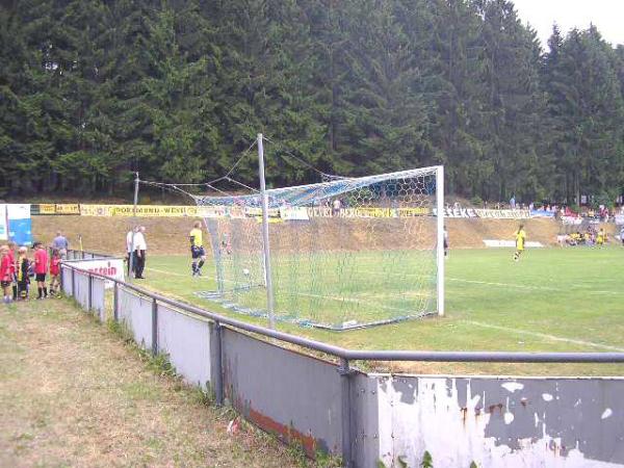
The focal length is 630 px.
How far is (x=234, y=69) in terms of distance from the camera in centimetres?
5431

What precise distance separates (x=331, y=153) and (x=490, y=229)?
1585cm

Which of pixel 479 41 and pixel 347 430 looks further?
pixel 479 41

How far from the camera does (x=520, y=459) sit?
409cm

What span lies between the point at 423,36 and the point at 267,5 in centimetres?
1881

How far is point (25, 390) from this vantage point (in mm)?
7570

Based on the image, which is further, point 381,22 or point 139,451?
point 381,22

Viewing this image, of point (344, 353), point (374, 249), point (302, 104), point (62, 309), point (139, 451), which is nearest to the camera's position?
point (344, 353)

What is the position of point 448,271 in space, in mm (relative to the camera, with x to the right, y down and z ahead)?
(5154, 1431, 23922)

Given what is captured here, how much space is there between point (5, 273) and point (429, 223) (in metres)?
11.9

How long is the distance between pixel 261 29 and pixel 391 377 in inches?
2169

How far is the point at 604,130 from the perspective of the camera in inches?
3147

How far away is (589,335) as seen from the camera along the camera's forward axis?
1042 cm

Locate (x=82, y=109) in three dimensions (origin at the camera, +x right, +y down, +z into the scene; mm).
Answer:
(-16968, -9196, 46969)

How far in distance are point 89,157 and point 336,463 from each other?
4413 centimetres

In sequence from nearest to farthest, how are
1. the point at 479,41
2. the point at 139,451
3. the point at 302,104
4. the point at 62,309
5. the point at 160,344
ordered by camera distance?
the point at 139,451 < the point at 160,344 < the point at 62,309 < the point at 302,104 < the point at 479,41

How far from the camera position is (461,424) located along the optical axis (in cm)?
415

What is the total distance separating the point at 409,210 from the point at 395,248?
4.26ft

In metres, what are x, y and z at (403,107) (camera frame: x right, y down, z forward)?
(8.81, -12.24, 61.47)

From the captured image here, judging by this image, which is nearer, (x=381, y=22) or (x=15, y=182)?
(x=15, y=182)

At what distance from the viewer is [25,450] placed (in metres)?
5.59

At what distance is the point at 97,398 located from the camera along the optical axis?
23.6 ft

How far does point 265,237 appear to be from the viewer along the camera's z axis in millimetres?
8969
